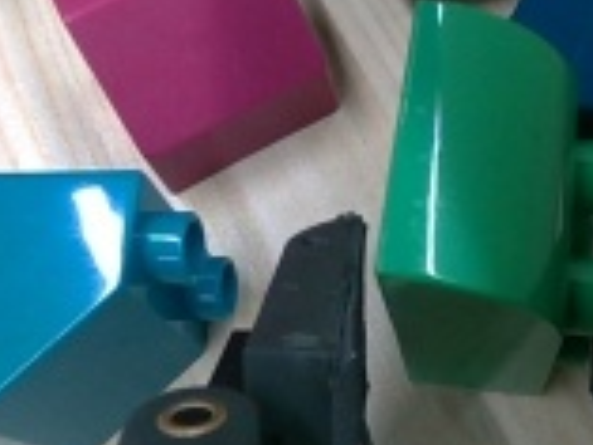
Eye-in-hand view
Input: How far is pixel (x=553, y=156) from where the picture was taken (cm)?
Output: Approx. 8.0 centimeters.
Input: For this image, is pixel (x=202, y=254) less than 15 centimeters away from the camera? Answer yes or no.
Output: Yes.
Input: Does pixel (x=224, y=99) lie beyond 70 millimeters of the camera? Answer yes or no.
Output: Yes.
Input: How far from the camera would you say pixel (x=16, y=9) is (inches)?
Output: Approx. 6.4 inches.
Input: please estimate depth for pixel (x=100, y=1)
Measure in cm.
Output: Approx. 12.2 centimeters.
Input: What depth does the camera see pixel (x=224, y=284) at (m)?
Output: Approx. 0.121 meters.
